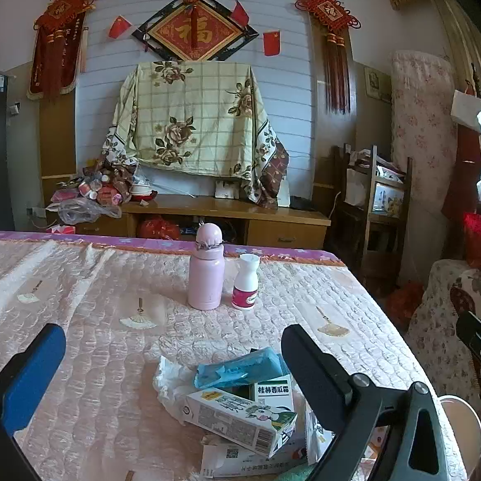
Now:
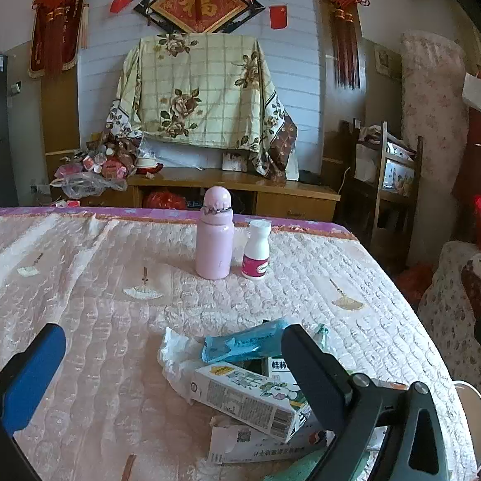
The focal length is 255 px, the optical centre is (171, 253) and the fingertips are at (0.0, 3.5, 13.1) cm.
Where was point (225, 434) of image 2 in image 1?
[215, 452]
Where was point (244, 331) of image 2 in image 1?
[233, 359]
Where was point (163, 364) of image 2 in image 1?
[158, 390]
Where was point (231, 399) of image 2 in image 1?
[220, 420]
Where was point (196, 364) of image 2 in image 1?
[189, 389]
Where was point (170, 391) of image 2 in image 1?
[164, 414]
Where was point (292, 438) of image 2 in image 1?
[275, 454]
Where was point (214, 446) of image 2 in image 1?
[205, 462]
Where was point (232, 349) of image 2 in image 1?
[222, 376]
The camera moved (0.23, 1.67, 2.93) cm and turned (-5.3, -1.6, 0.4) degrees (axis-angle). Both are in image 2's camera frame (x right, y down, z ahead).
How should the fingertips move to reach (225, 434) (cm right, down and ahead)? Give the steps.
In image 1: (215, 452)
Lens distortion: too large to triangulate
Depth ≈ 19.0 cm
Right of the camera ≈ 5.0 cm
Down from the camera ≈ 17.0 cm
From the fingertips = (right, down, depth) - fingertips = (5.0, 17.0, 19.0) - (0.0, 3.5, 13.1) = (5.0, 13.5, 5.9) cm
Between the fingers? no
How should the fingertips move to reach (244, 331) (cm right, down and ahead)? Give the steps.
In image 1: (233, 359)
Lens distortion: too large to triangulate
Depth ≈ 28.5 cm
Right of the camera ≈ 8.7 cm
Down from the camera ≈ 9.2 cm
From the fingertips = (right, down, depth) - fingertips = (8.7, 9.2, 28.5) - (0.0, 3.5, 13.1) = (8.7, 5.7, 15.4) cm
Between the fingers? no
